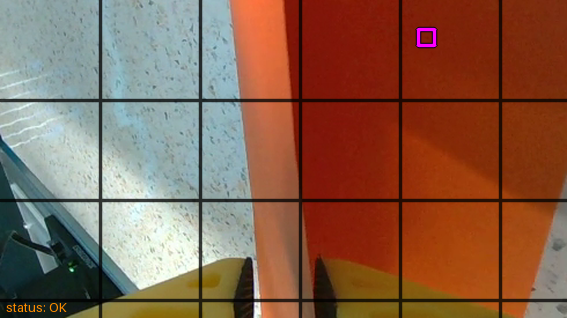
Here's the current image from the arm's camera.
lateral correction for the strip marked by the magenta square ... Right
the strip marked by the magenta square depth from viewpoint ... 89 mm
